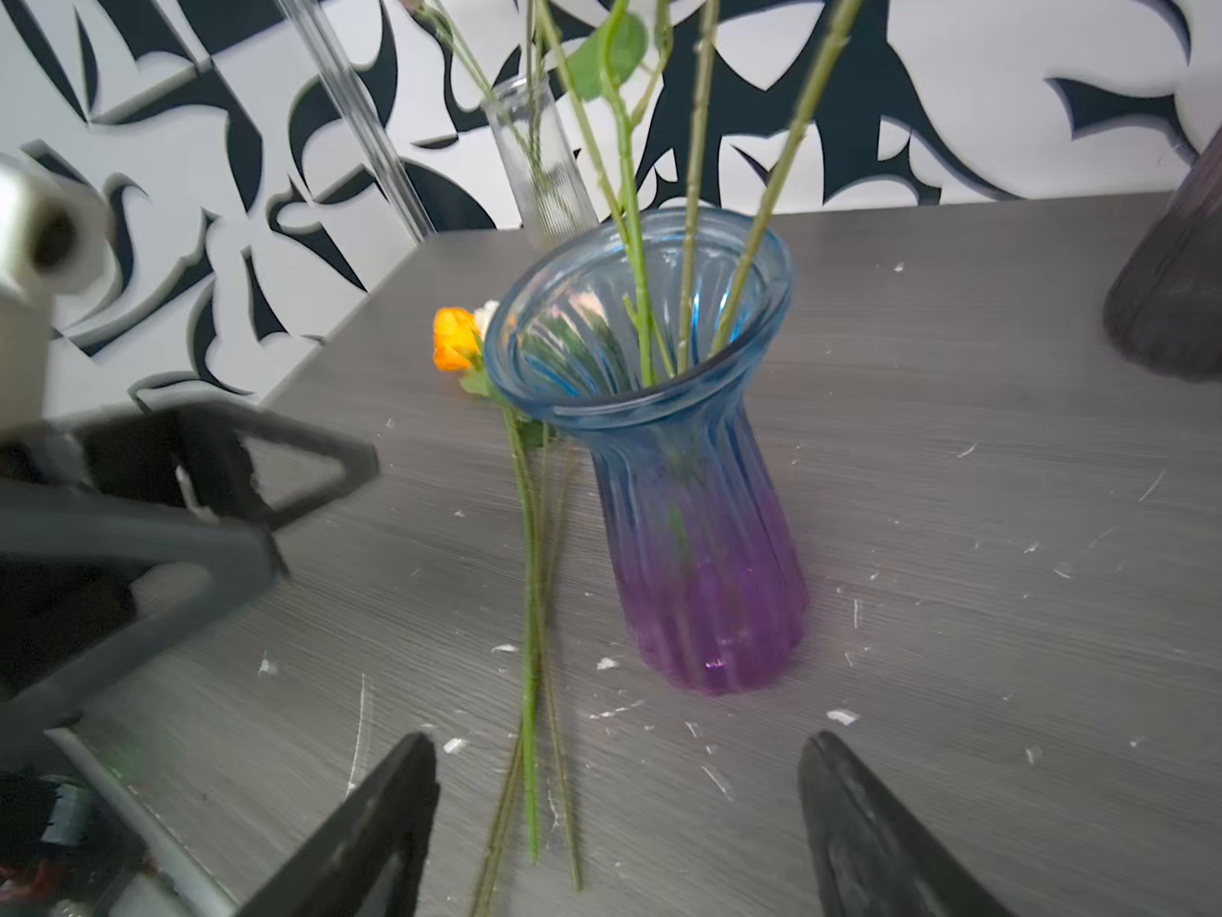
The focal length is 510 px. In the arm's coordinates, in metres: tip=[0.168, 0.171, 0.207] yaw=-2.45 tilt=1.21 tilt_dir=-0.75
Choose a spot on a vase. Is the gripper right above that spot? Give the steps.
Vase: pixel (708, 575)
Spot straight below the gripper: (759, 872)
Gap right in the image ~ 0.008 m (measured parallel to the ground, though from here the point appears left of the landing spot)
Gap up in the image ~ 0.087 m
Image right, in the arm's axes = (cos(yaw), sin(yaw)) = (cos(-2.45), sin(-2.45)) = (-0.770, -0.638)
Image up, in the arm's axes = (-sin(yaw), cos(yaw)) = (0.638, -0.770)
Move = gap right * image right + gap up * image up = 0.008 * (-0.770, -0.638) + 0.087 * (0.638, -0.770) = (0.049, -0.072) m
Goal = tip + move = (0.168, 0.171) + (0.049, -0.072) = (0.217, 0.099) m
Length of the move = sqrt(0.049**2 + (-0.072)**2) = 0.087 m
Lined up (within 0.02 m)? 0.087 >= 0.02, so no
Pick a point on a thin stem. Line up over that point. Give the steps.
Thin stem: pixel (687, 316)
Spot straight below the gripper: (759, 872)
Gap right in the image ~ 0.023 m (measured parallel to the ground, though from here the point appears left of the landing spot)
Gap up in the image ~ 0.141 m
Image right, in the arm's axes = (cos(yaw), sin(yaw)) = (cos(-2.45), sin(-2.45)) = (-0.770, -0.638)
Image up, in the arm's axes = (-sin(yaw), cos(yaw)) = (0.638, -0.770)
Move = gap right * image right + gap up * image up = 0.023 * (-0.770, -0.638) + 0.141 * (0.638, -0.770) = (0.072, -0.123) m
Goal = tip + move = (0.168, 0.171) + (0.072, -0.123) = (0.240, 0.048) m
Length of the move = sqrt(0.072**2 + (-0.123)**2) = 0.143 m
Lined up to begin with (within 0.02 m)? 0.143 >= 0.02, so no
